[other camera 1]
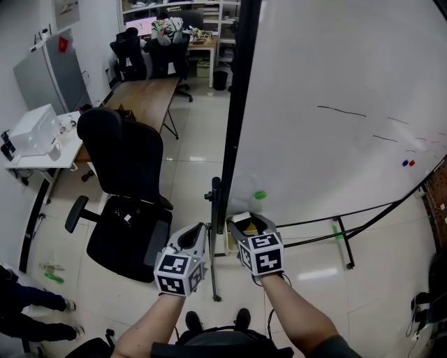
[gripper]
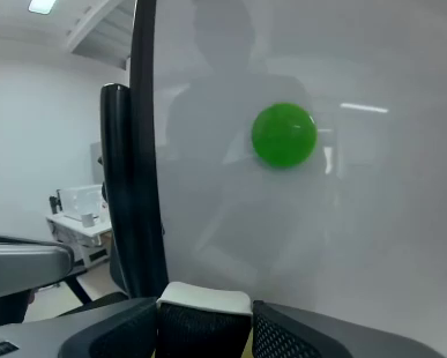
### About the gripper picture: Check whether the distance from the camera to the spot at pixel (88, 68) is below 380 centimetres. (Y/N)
Y.

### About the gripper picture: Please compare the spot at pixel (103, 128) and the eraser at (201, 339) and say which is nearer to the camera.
The eraser at (201, 339).

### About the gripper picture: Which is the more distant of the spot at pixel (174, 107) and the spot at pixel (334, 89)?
The spot at pixel (174, 107).

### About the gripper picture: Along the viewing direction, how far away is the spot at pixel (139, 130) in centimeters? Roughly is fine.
Roughly 11 centimetres.

